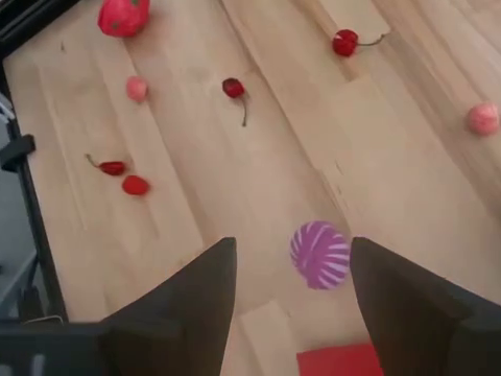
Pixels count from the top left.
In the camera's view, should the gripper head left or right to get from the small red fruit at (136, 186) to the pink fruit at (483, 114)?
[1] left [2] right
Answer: 2
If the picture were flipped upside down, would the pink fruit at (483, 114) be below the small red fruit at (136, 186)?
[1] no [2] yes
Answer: 2
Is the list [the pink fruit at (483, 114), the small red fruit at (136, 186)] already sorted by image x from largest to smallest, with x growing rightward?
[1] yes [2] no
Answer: 1
